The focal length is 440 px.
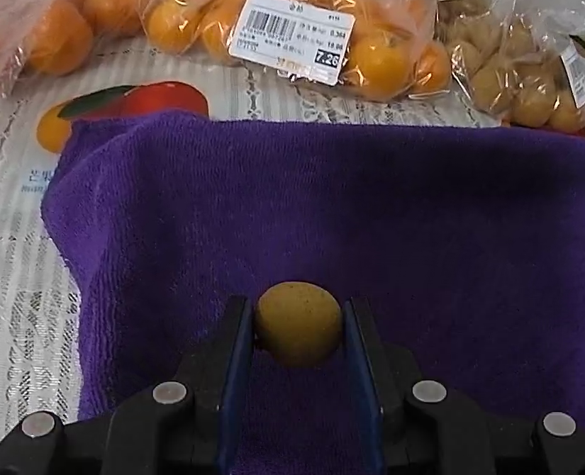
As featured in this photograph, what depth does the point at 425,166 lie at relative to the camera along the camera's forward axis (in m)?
0.166

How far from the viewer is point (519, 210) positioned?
0.608 ft

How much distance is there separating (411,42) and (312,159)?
0.101m

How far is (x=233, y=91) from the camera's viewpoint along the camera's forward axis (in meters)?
0.206

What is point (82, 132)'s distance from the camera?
0.563ft

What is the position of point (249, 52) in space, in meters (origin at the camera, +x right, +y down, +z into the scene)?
(-0.021, -0.091, 0.201)

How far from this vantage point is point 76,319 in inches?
5.66

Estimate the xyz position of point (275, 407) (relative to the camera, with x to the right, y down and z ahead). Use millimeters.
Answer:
(-6, 56, 136)

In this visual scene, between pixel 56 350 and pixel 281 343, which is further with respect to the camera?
pixel 56 350

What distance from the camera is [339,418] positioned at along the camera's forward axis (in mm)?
136

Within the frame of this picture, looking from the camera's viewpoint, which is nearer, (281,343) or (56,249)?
(281,343)

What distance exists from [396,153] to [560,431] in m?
0.119

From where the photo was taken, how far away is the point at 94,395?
10.1 centimetres

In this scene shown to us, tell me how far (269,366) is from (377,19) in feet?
0.559

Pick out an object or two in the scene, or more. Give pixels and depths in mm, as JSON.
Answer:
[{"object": "small yellow-brown round fruit", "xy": [297, 322], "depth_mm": 112}, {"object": "purple towel", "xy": [374, 218], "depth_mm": 170}]

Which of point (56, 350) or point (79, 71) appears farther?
point (79, 71)

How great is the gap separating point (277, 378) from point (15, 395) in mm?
95

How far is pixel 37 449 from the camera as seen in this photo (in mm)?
61
